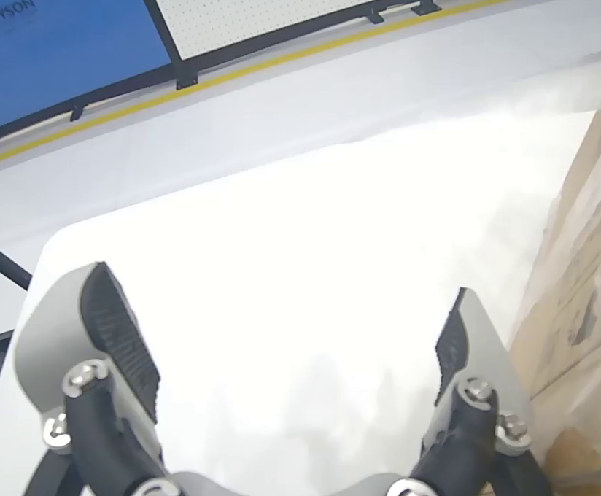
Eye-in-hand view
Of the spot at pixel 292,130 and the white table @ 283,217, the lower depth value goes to the white table @ 283,217.
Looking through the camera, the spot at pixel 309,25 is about 2.00 metres away.
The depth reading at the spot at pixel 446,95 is 1.49 metres.
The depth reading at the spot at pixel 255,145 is 1.54 metres.
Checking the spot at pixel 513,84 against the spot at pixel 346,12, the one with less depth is the spot at pixel 513,84.
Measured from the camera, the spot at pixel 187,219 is 0.35 metres away.
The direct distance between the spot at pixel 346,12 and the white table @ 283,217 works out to 2.11 metres.
